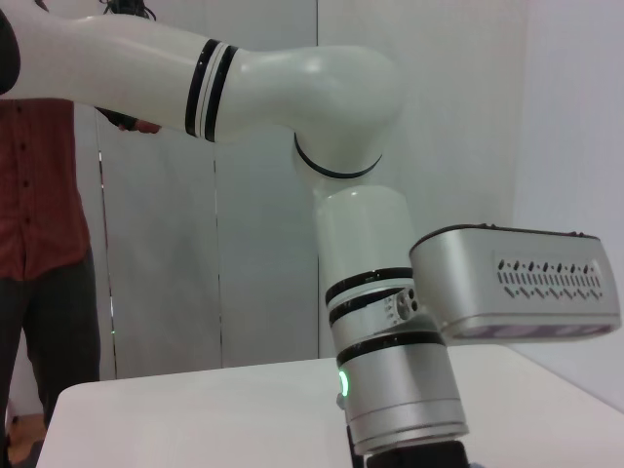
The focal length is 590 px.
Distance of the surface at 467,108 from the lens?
117.8 cm.
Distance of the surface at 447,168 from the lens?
125.3 cm.
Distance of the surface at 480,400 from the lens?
65.9 cm.
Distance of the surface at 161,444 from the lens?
54.9 cm.
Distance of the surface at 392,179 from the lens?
149.7 cm.
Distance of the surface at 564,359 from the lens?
72.3 cm.
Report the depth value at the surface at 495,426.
60.1 cm.
